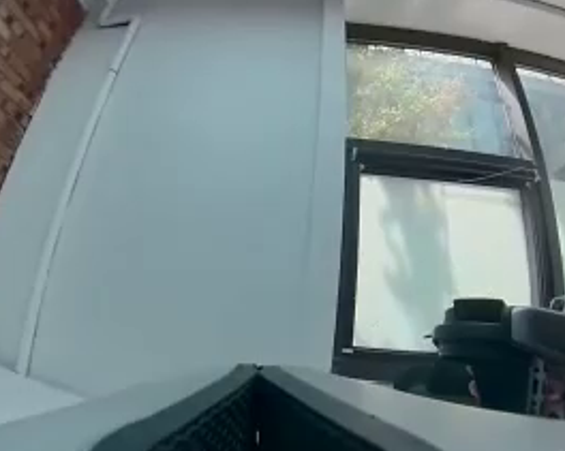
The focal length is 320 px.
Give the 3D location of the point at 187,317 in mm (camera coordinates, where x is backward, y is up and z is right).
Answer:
(-911, -275, -278)

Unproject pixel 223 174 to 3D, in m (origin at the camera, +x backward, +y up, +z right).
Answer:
(-1.055, 0.172, -0.196)

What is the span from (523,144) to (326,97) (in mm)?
1078

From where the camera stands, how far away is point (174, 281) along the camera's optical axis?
94.6cm

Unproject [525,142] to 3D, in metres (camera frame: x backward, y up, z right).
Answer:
(-1.377, 0.396, 1.204)

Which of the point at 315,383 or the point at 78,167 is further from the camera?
the point at 78,167

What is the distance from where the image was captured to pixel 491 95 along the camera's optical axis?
1537 mm

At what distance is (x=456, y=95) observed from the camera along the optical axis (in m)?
1.533

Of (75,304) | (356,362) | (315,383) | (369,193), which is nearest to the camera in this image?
(315,383)

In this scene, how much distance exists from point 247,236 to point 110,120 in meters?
0.757

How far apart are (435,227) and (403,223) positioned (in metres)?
0.144

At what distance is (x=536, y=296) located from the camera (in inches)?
47.26

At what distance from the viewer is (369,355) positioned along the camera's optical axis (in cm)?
108.3

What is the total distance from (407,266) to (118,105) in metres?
1.347

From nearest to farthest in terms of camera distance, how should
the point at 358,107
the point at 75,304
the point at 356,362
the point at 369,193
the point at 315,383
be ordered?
1. the point at 315,383
2. the point at 75,304
3. the point at 356,362
4. the point at 369,193
5. the point at 358,107

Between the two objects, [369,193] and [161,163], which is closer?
[161,163]

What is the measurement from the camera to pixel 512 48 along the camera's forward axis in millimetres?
1580

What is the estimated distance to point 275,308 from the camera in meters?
0.913

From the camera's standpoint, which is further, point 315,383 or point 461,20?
point 461,20

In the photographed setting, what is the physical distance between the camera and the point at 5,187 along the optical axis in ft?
3.540

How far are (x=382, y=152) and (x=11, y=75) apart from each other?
1633 mm

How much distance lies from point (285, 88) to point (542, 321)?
1.150 m

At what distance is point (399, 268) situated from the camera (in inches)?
49.67
